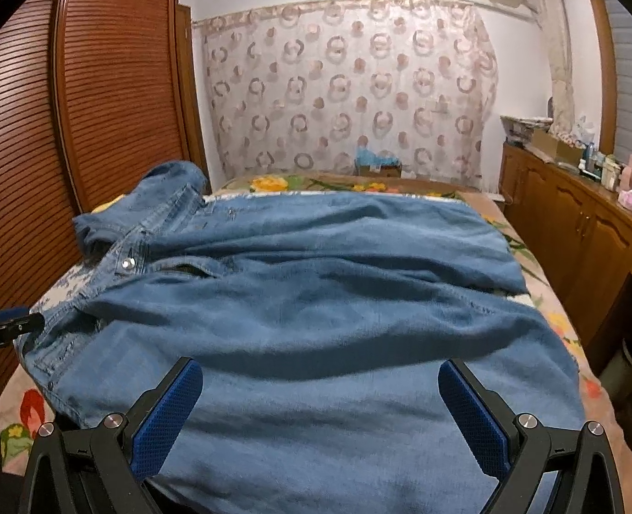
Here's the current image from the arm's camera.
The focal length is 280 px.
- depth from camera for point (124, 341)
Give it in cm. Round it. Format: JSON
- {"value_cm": 20}
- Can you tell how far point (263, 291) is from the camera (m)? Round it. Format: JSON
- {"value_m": 0.26}
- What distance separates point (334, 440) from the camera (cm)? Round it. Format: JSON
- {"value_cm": 15}
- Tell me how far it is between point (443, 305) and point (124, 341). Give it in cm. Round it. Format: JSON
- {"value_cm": 28}
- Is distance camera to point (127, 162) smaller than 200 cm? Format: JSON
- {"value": true}
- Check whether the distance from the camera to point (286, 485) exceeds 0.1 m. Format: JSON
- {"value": true}
